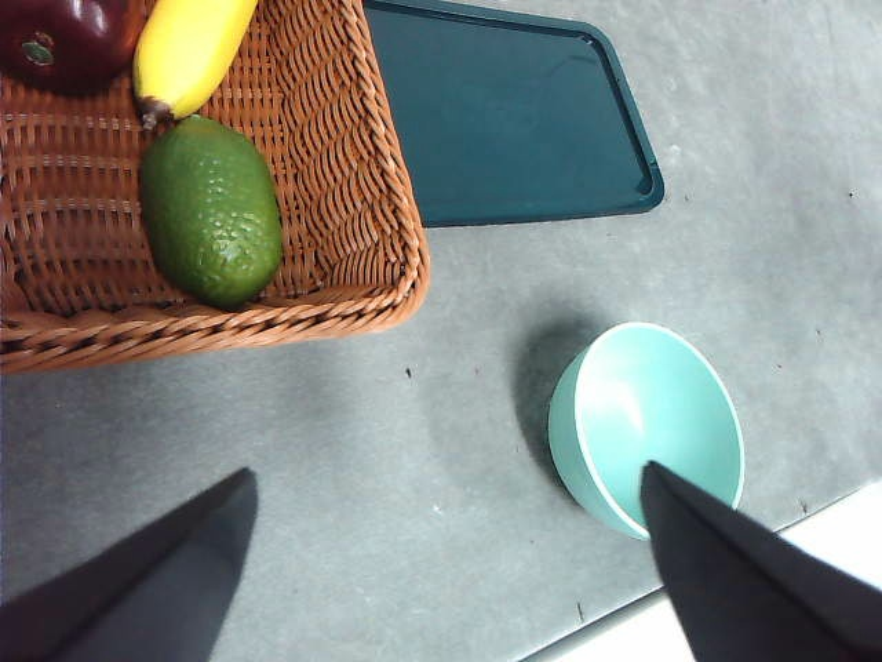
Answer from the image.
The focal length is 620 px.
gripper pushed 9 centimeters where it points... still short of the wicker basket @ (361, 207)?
yes
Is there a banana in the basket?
Yes, there is a banana in the basket.
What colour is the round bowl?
Light teal green.
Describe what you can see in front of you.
I see a brown wicker basket holding some produce, a dark rectangular tray and a round bowl on a grey surface, with my two dark gripper fingers at the bottom.
